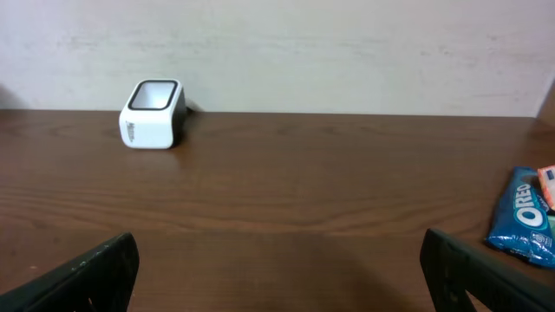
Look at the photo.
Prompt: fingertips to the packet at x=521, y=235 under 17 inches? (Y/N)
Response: Y.

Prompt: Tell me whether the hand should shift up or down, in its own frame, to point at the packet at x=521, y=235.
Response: Down.

